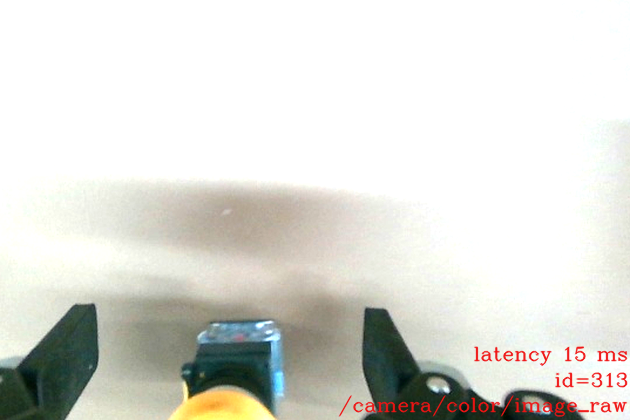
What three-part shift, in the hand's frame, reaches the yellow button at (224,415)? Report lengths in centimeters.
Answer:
0.2 centimeters left, 2.3 centimeters down, 2.0 centimeters back
